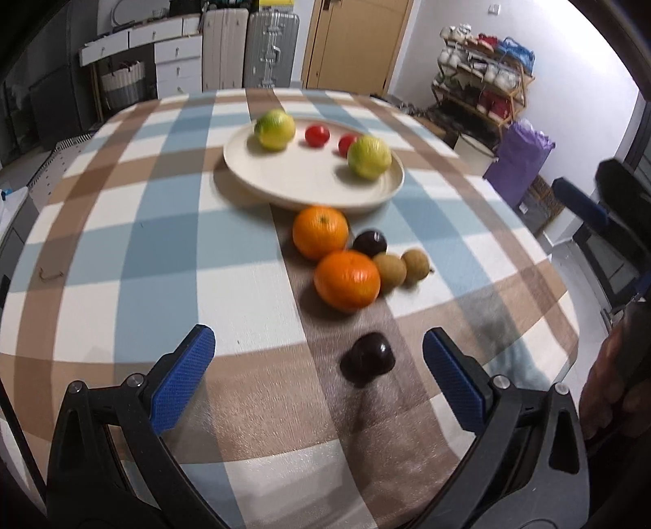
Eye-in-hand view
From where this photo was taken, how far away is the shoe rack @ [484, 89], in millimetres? Around 1032 millimetres.
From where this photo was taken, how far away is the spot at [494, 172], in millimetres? Around 1113 millimetres.
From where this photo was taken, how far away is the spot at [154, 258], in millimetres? Around 164 millimetres.
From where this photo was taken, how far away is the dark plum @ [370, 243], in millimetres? Around 186 millimetres.
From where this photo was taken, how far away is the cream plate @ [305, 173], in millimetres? Around 259 millimetres.
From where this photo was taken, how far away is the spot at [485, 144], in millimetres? Around 1201 millimetres.
